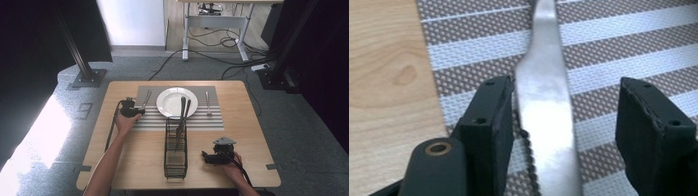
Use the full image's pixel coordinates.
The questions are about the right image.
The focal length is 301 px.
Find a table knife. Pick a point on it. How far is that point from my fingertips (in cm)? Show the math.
Where the fingertips would meet: pixel (559, 93), depth ≈ 10.8 cm
Table knife: pixel (551, 112), depth ≈ 11.3 cm
Ahead = object depth - fingertip depth = 11.3 - 10.8 = 0.5 cm
Right of the fingertips ≈ -0.3 cm
Down from the fingertips ≈ 0.7 cm
Total distance = sqrt(ahead^2 + right^2 + down^2) = sqrt(0.5^2 + (-0.3)^2 + 0.7^2) = 0.9 cm
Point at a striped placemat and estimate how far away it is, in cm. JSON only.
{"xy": [668, 44], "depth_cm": 14.3}
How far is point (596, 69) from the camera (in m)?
0.13
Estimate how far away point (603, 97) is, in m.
0.12
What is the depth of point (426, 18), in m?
0.12
